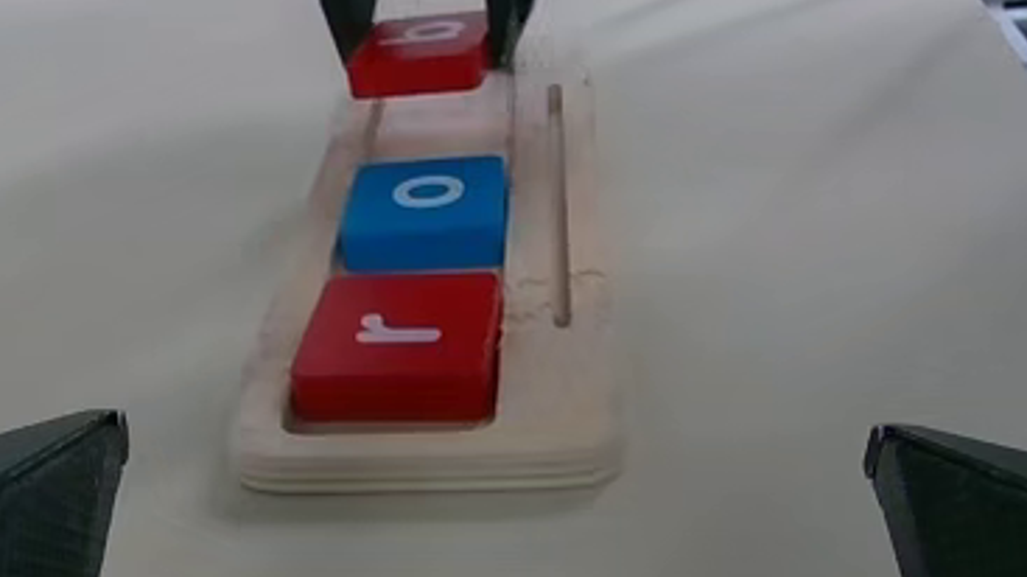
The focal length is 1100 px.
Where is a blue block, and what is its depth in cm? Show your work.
Position in the image: (415, 214)
Endpoints: (343, 220), (505, 210)
Apparent span = √((505 − 343)² + (220 − 210)²) = 162 px
True span ≈ 3.1 cm
Distance from the camera = focal length × true span / apparent span = 1100 × 3.1 / 162 = 21.0 cm
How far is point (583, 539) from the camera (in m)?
0.15
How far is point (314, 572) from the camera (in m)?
0.15
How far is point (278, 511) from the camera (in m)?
0.17
